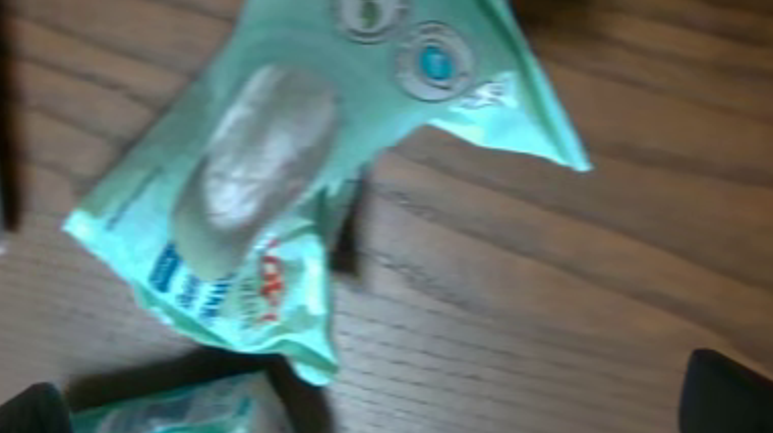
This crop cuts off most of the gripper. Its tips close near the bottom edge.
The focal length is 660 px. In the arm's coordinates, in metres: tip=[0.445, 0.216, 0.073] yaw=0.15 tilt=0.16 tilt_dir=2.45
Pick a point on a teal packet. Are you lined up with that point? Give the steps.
Teal packet: pixel (377, 47)
Where the gripper would land: (391, 226)
Error right in the picture ≈ -0.002 m
Error up in the picture ≈ 0.050 m
Picture right, in the arm's axes = (cos(yaw), sin(yaw)) = (cos(0.15), sin(0.15)) = (0.989, 0.149)
Picture up, in the arm's axes = (-sin(yaw), cos(yaw)) = (-0.149, 0.989)
Move = error right · picture right + error up · picture up = -0.002 · (0.989, 0.149) + 0.050 · (-0.149, 0.989) = (-0.009, 0.049) m
New position = tip + move = (0.445, 0.216) + (-0.009, 0.049) = (0.436, 0.265) m
Distance to move = √((-0.009)² + 0.049²) = 0.050 m
Lined up (within 0.02 m)? 0.050 ≥ 0.02, so no
